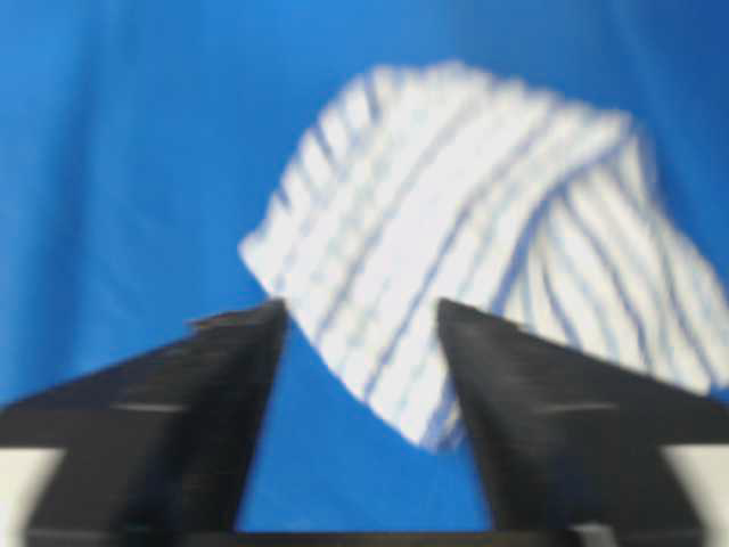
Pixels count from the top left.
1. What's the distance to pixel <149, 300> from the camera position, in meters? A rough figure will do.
About 0.31 meters.
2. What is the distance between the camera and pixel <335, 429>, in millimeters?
About 291 millimeters.
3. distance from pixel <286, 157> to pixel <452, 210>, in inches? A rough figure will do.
About 3 inches.
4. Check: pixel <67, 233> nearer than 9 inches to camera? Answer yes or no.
No.
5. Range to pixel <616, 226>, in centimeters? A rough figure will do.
About 33 centimeters.
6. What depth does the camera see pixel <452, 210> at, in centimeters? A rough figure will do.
About 32 centimeters.
